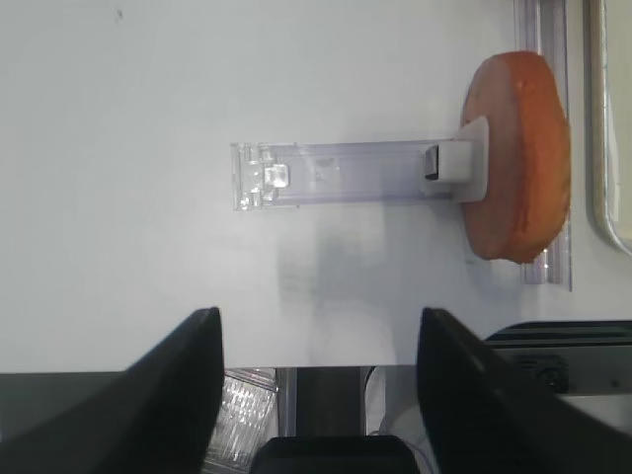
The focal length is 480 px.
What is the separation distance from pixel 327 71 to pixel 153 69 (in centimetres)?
10.0

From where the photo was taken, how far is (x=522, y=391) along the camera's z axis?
0.080 m

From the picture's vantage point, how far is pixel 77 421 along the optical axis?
0.071 metres

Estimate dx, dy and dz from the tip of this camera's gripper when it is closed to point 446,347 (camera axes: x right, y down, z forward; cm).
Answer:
(2.5, -0.2, -2.5)

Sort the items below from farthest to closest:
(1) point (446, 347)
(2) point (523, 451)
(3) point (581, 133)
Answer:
(3) point (581, 133)
(1) point (446, 347)
(2) point (523, 451)

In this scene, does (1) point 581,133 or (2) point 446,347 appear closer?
(2) point 446,347

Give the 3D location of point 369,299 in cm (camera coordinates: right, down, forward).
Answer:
(3.1, 5.0, 28.2)

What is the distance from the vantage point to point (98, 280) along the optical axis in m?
0.286

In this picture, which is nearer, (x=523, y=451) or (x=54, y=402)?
(x=523, y=451)

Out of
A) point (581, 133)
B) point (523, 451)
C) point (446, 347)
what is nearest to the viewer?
point (523, 451)

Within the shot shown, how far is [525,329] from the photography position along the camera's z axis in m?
0.285

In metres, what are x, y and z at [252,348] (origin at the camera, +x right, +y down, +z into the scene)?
(-0.038, 0.078, 0.285)

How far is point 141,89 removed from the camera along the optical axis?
28.2cm

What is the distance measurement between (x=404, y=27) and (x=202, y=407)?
0.241 meters

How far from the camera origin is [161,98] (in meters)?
0.282

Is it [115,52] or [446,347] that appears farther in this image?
[115,52]

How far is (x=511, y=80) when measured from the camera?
19.3 centimetres

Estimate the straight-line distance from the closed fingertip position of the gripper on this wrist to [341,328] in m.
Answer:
0.167

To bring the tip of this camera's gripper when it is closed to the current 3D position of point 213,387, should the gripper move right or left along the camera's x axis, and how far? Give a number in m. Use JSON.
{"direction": "left", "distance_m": 0.024}

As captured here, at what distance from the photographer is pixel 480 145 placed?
0.737 feet

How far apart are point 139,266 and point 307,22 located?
0.563 ft

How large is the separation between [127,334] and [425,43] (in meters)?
0.241

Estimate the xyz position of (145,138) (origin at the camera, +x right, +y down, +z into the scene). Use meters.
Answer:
(-0.100, -0.044, 0.282)

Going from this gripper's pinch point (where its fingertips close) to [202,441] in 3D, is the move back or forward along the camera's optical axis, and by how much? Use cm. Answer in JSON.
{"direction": "back", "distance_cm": 1.8}

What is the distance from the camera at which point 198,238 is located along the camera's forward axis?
28.4cm

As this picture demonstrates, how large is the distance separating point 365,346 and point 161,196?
0.148 metres

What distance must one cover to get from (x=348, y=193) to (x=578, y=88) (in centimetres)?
14.1
